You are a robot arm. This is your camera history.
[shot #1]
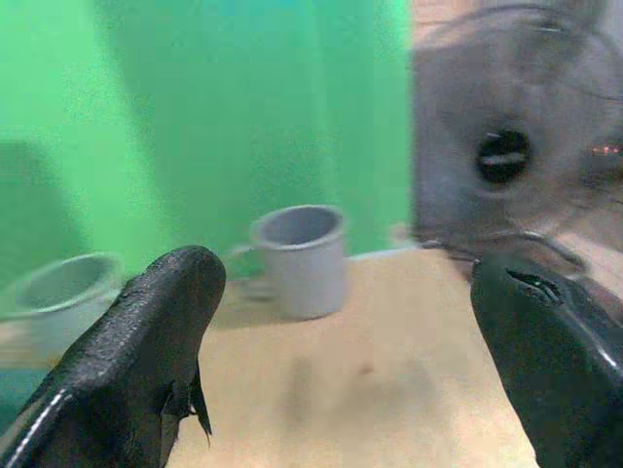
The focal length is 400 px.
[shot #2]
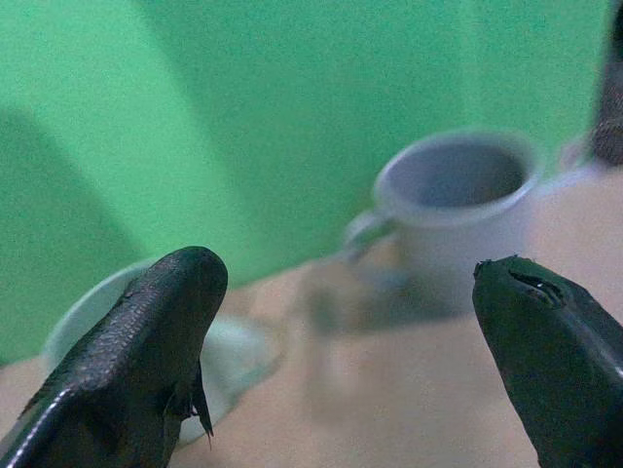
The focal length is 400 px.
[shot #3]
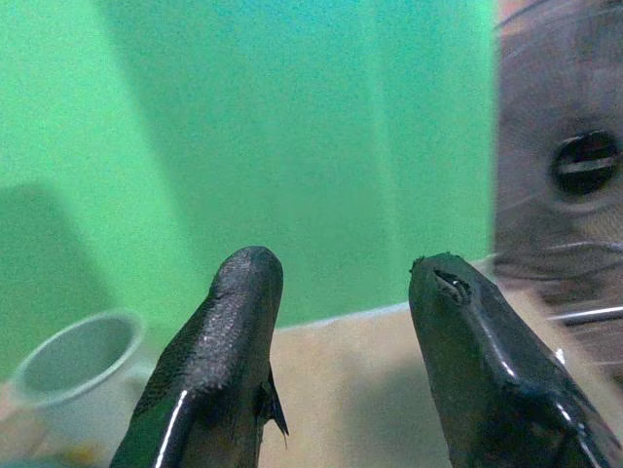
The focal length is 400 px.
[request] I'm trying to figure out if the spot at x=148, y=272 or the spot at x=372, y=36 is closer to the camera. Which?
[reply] spot at x=372, y=36
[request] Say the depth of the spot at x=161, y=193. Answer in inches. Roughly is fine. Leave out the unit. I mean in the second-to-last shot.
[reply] 10
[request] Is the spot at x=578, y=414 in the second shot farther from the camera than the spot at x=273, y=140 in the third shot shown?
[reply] No.
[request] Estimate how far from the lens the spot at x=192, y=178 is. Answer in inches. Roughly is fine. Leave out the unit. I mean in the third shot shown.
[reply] 12
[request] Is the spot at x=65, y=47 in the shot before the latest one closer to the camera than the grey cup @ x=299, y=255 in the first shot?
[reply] Yes.
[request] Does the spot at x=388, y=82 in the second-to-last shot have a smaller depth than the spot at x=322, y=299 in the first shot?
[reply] Yes.
